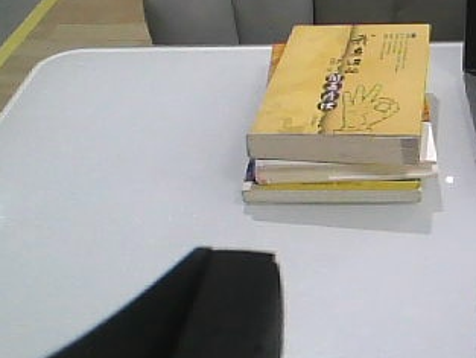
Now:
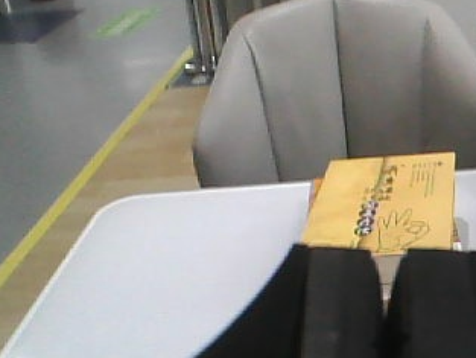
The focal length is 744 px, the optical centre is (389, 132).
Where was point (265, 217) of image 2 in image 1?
[221, 81]
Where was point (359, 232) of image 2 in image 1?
[323, 107]
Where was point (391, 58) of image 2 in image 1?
out of view
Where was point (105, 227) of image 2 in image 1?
[45, 82]
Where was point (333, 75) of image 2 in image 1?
out of view
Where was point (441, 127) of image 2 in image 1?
out of view
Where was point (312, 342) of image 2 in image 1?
on the gripper
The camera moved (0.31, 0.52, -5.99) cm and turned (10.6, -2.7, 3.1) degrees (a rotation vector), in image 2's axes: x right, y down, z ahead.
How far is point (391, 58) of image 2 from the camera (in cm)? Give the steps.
In image 1: out of view, so can't triangulate
Depth ≈ 119.3 cm
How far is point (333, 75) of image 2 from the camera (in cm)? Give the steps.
In image 1: out of view, so can't triangulate
Depth ≈ 120.8 cm
